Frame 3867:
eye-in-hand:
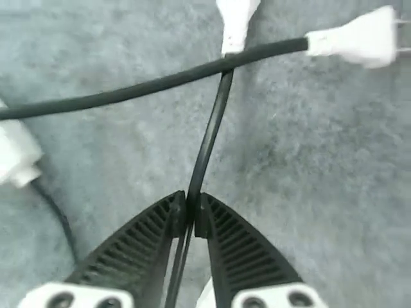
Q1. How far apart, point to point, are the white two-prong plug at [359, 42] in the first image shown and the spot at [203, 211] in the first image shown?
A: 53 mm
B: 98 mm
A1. B

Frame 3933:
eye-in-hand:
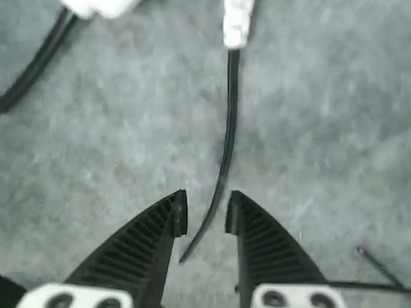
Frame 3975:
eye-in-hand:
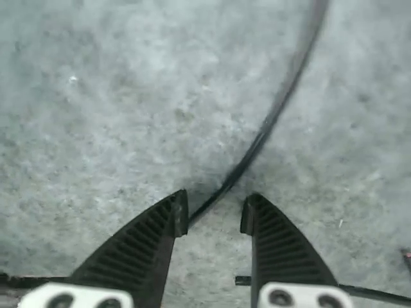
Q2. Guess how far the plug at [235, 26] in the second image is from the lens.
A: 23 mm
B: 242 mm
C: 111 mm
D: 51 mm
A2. C

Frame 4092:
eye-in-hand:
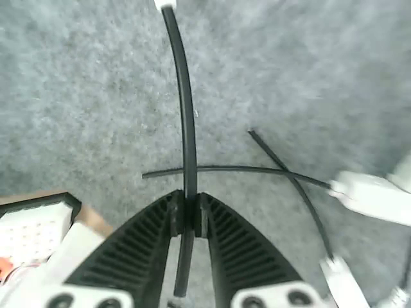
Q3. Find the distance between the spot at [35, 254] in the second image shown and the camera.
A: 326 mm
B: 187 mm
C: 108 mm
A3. B

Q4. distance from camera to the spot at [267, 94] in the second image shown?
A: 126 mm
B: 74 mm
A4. A

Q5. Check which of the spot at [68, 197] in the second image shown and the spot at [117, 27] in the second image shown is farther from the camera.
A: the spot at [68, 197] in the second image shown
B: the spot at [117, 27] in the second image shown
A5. A

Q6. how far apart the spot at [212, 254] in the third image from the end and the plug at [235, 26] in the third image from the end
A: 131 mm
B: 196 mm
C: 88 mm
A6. A

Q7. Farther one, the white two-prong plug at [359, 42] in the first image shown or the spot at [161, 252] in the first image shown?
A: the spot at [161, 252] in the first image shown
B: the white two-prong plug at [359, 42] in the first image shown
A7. B

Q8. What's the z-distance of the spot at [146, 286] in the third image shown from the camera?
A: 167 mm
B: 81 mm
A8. B

